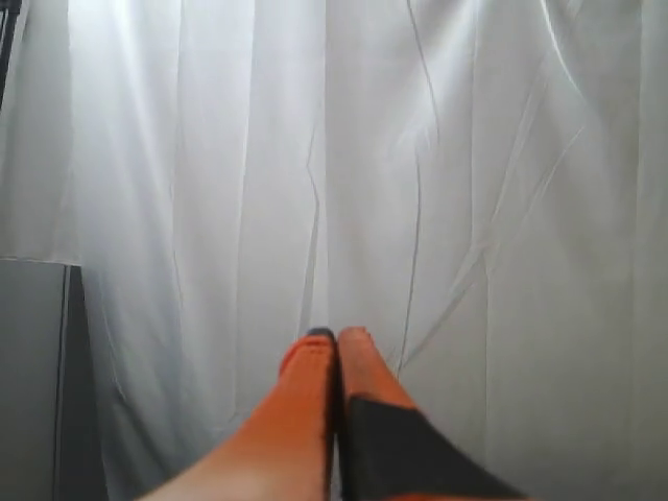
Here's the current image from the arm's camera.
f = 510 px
Of the spot at column 282, row 176 and the spot at column 60, row 339, the one sitting further away is the spot at column 60, row 339.
The spot at column 535, row 142 and the spot at column 97, row 455 differ in depth, and the closer of them is the spot at column 535, row 142.
Looking through the camera, the spot at column 579, row 431 is about 85.0 centimetres away.
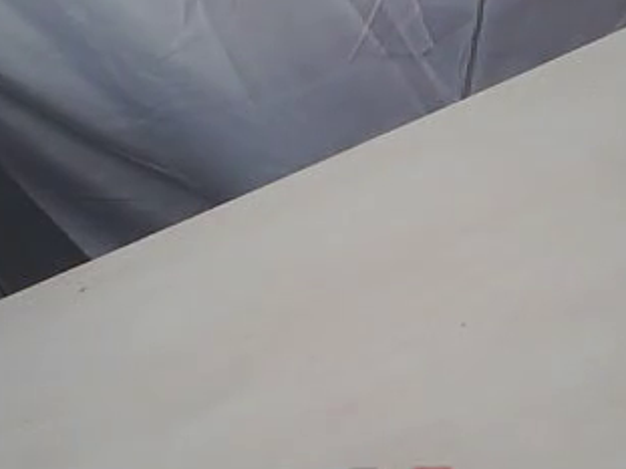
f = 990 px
Of the spot at column 174, row 274 and the spot at column 474, row 319, the one sitting further away is the spot at column 174, row 274.
The spot at column 188, row 238 and the spot at column 85, row 119 differ in depth, and the closer of them is the spot at column 188, row 238.
Looking through the camera, the spot at column 347, row 85 is about 84.2 centimetres away.
